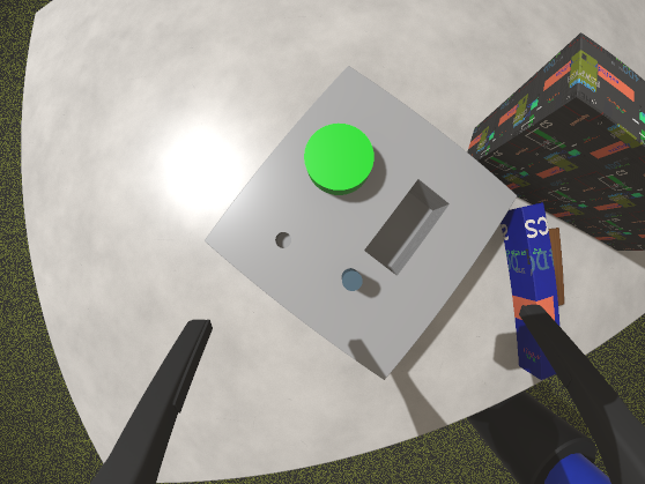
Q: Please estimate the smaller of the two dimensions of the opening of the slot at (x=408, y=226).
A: around 0.03 metres
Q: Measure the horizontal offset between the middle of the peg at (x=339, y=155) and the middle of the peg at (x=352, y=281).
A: around 0.07 metres
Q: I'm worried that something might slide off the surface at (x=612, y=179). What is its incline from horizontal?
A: around 90 deg
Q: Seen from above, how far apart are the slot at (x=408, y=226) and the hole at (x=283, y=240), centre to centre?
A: around 0.08 metres
